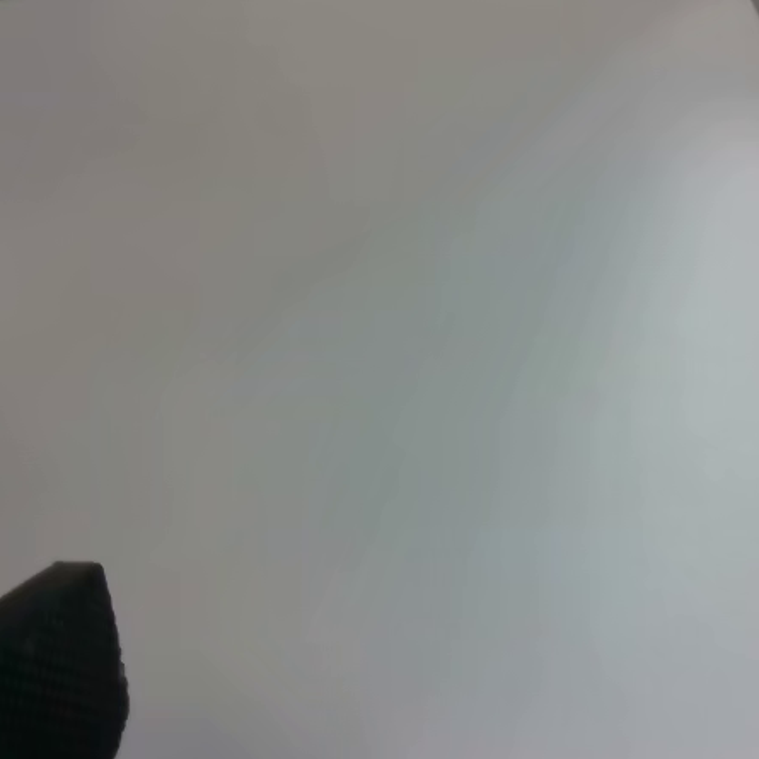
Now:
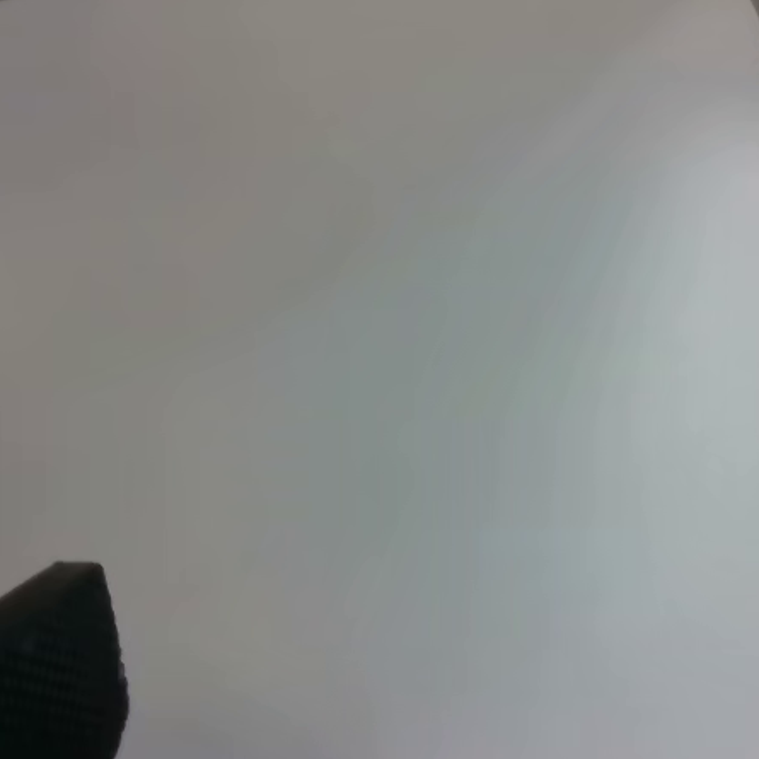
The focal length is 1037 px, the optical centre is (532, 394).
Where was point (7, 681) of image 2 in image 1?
on the gripper
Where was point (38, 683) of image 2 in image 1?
on the gripper
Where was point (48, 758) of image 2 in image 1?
on the gripper
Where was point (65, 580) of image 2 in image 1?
on the gripper
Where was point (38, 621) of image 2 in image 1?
on the gripper
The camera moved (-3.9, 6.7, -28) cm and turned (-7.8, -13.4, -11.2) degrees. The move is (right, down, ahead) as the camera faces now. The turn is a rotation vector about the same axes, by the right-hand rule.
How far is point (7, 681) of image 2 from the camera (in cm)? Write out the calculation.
Match in image 1: it moves with the camera, so can't triangulate
Depth: about 9.5 cm
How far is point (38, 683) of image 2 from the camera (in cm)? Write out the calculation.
Match in image 1: it moves with the camera, so can't triangulate
Depth: about 10.0 cm
